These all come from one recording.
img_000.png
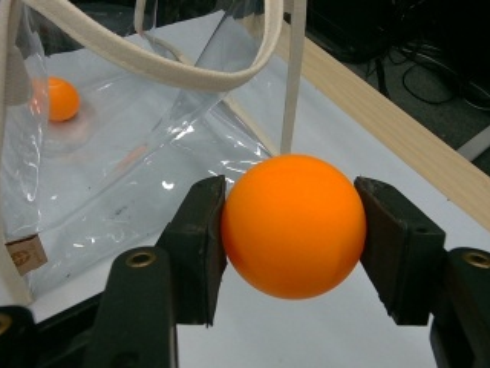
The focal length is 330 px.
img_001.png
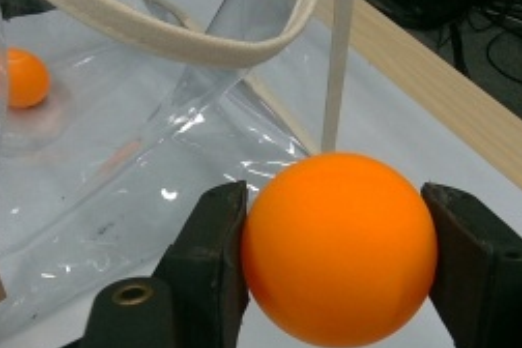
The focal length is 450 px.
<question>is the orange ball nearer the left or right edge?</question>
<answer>left</answer>
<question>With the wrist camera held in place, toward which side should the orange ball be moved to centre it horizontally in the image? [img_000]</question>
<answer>right</answer>
